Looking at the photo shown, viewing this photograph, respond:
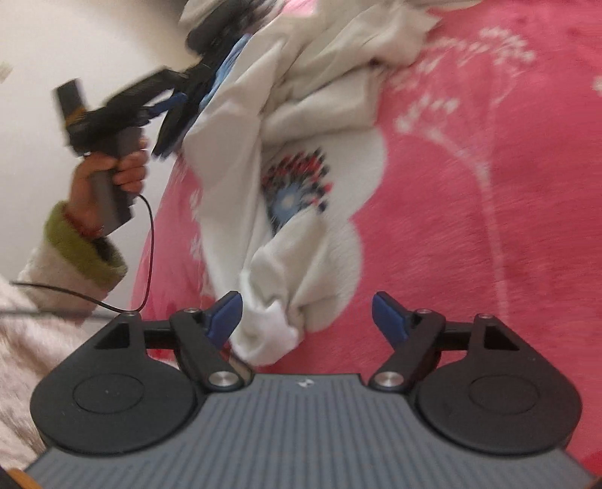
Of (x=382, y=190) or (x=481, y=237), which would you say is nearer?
(x=481, y=237)

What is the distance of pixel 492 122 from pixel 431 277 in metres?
0.138

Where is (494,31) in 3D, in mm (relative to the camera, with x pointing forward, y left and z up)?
(192, -205, 222)

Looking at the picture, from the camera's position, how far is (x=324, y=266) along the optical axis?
232mm

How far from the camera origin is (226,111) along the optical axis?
0.308 metres

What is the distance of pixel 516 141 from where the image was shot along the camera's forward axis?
0.536 ft

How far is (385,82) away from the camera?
267 millimetres

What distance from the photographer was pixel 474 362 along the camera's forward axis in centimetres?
5.7

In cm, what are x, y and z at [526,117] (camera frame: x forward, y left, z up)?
(16.1, -17.8, 9.5)

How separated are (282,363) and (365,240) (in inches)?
5.02

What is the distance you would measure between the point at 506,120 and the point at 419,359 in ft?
0.697

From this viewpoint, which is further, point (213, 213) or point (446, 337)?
point (213, 213)

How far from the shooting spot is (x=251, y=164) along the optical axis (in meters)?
0.329

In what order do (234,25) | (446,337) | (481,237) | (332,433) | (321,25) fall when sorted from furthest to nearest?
(234,25) → (321,25) → (481,237) → (446,337) → (332,433)

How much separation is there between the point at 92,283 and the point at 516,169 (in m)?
0.399

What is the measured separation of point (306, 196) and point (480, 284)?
0.183 metres

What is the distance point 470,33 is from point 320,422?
1.188 feet

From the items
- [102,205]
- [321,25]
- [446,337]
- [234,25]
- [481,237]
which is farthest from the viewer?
[234,25]

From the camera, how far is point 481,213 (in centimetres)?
16.8

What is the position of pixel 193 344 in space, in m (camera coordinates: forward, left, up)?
(0.070, 0.032, -0.031)

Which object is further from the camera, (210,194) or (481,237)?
(210,194)

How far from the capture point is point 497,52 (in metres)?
0.190

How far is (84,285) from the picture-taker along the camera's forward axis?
0.747 ft
